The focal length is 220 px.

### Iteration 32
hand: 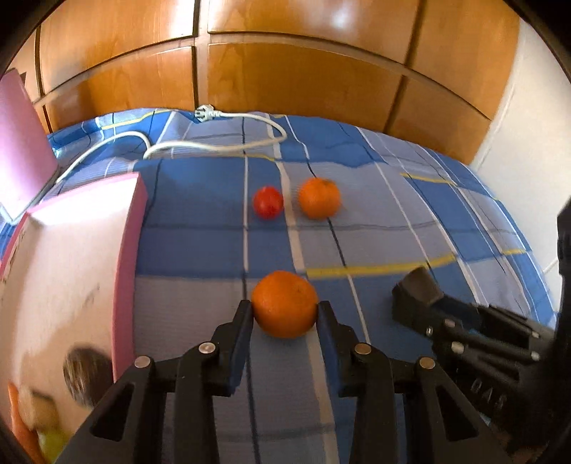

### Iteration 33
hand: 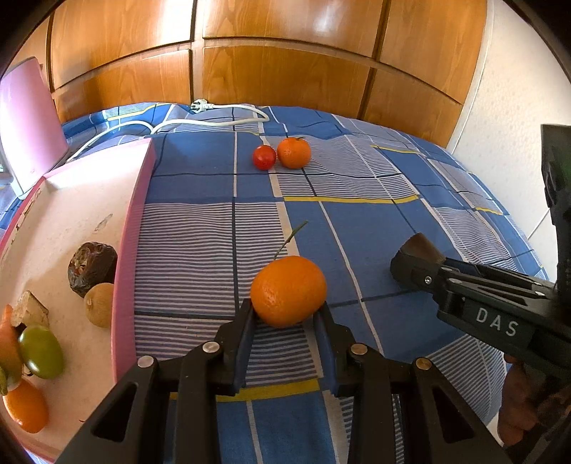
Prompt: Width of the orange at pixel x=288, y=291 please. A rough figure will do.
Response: About 38 millimetres, judging by the image.

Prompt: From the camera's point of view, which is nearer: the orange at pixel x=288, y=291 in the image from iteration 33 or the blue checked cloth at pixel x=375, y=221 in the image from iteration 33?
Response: The orange is closer to the camera.

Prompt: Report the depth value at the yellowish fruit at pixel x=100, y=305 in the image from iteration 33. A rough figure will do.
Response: The depth is 81 millimetres.

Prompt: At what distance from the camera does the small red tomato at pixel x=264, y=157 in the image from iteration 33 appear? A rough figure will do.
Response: Around 213 millimetres.

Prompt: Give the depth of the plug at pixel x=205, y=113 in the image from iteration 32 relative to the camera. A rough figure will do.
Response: 301 millimetres or so.

